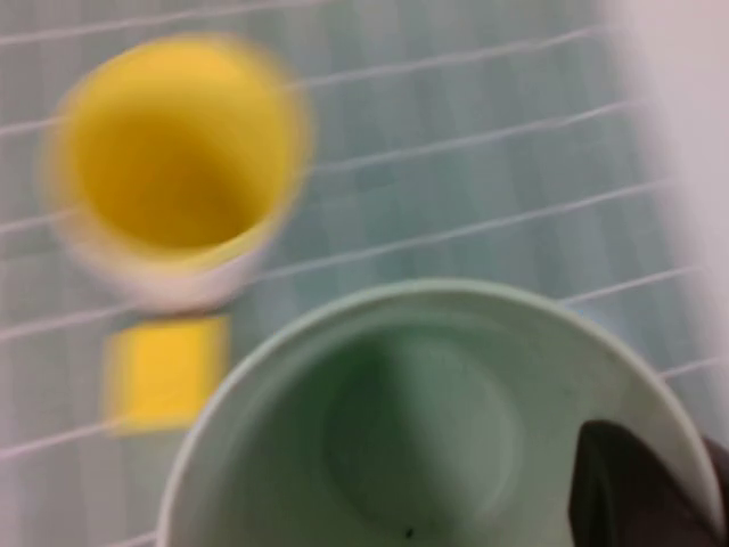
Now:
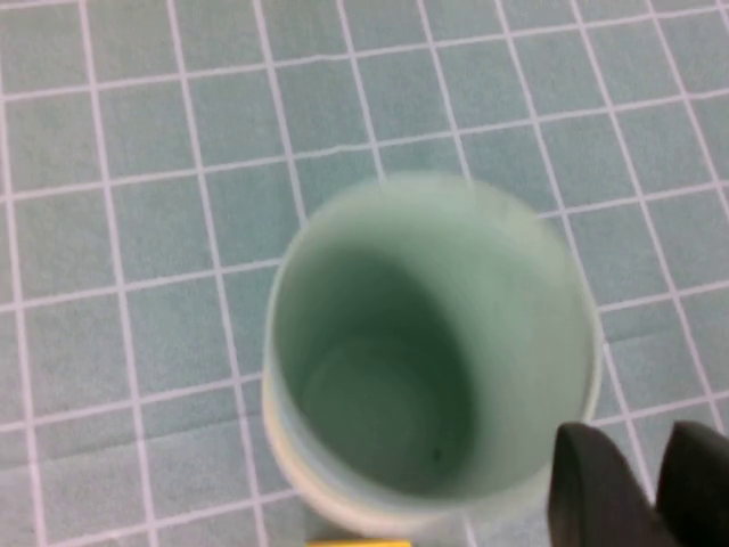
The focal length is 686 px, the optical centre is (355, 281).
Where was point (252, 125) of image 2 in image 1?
out of view
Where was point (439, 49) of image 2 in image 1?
out of view
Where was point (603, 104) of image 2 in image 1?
out of view
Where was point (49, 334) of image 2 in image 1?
out of view
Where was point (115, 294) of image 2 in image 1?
out of view
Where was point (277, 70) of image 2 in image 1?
out of view
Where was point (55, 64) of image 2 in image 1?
out of view
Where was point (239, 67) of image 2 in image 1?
out of view
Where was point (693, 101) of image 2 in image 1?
out of view
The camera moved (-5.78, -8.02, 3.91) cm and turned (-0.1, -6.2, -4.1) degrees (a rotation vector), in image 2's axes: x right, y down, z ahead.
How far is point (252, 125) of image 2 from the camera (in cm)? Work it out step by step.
Same point in image 1: out of view, so can't triangulate
Estimated depth: about 32.4 cm
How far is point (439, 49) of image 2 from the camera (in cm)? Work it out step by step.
Same point in image 1: out of view, so can't triangulate
Estimated depth: about 34.9 cm
